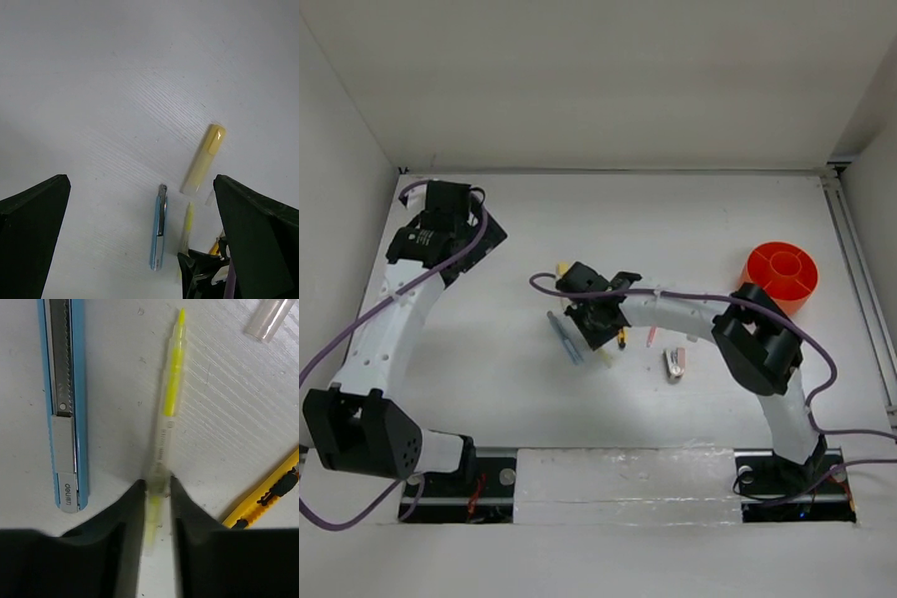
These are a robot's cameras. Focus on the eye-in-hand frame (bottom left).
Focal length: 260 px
- Tell me the distance from the viewpoint to the point at column 231, row 557. (Unit: cm)
= 3.1
- the depth at the point at column 260, row 397 in cm?
= 12.0
- Looking at this photo, what's the depth of the thin pale yellow-green pen at column 171, row 390 in cm?
= 12.3
- Estimate how far from the lens the blue cutter at column 62, row 398 is. (Unit: cm)
= 12.3
